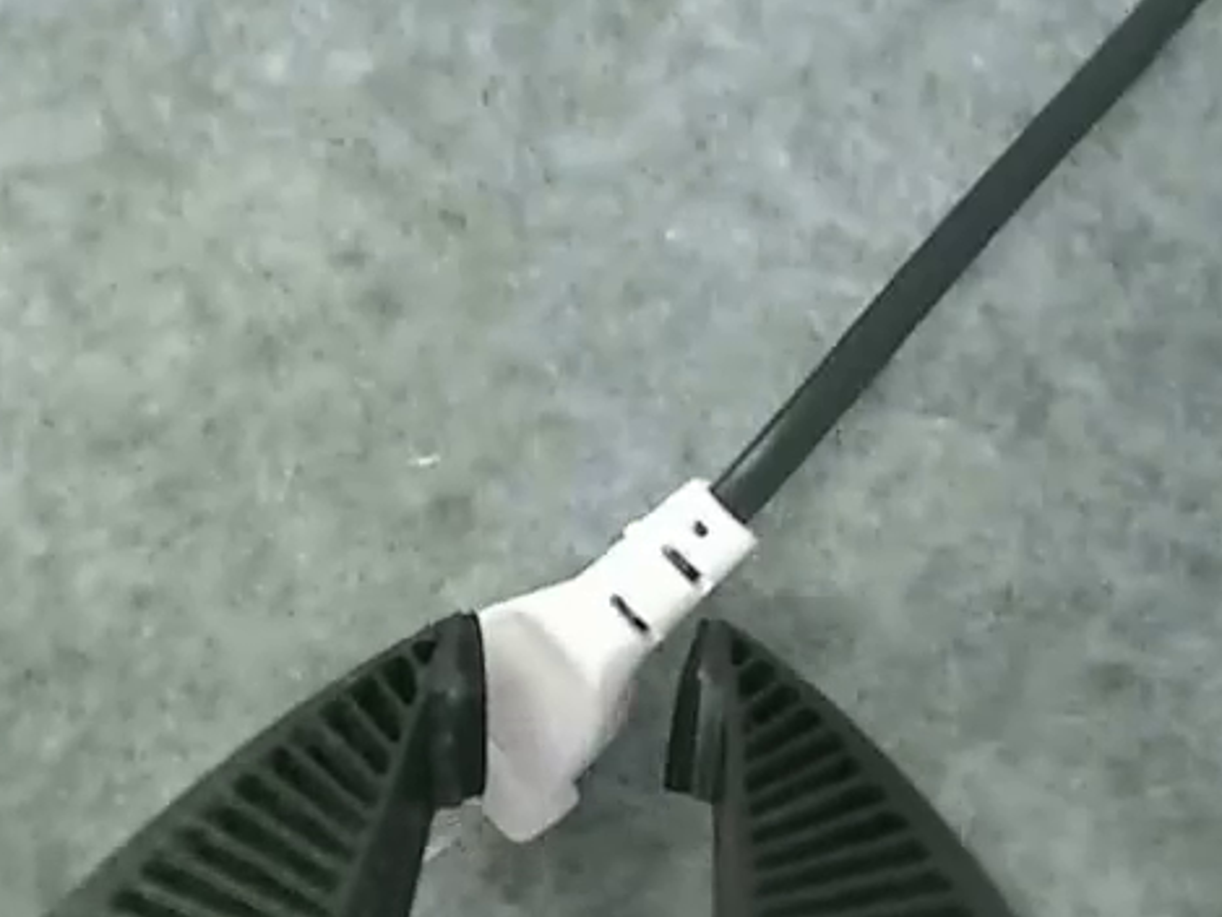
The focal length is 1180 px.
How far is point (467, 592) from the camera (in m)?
0.130
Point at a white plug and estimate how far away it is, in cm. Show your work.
Position in the image: (564, 647)
Edges: (487, 765), (683, 485)
Span in the image = √((683 - 487)² + (765 - 485)²) = 342 px
True span ≈ 3.6 cm
Distance from the camera = focal length · true span / span in the image = 1180 · 3.6 / 342 = 12.4 cm
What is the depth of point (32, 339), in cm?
13.2
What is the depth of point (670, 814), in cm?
12.8
